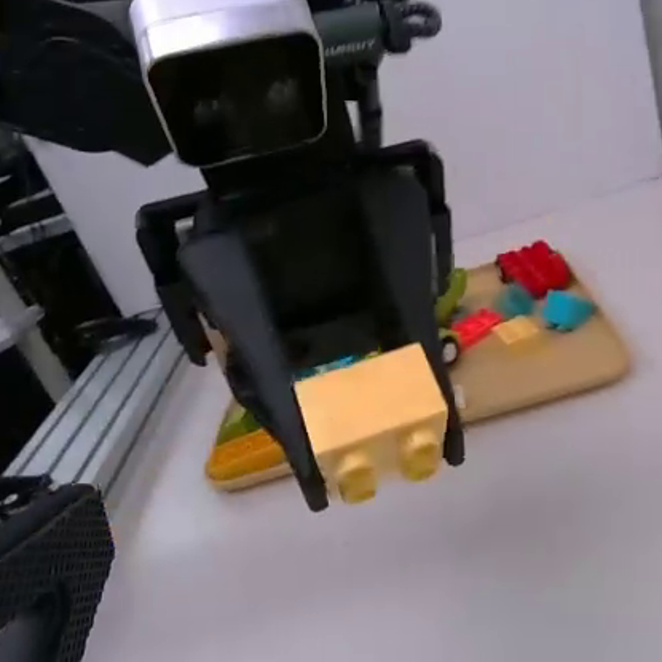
distance from camera to the block @ x=374, y=413?
14 cm
teleop here, will the block @ x=374, y=413 fit between the pads at 5 cm open? (Y/N)
Y
what depth is the rounded yellow brick @ x=420, y=447 at
14 cm
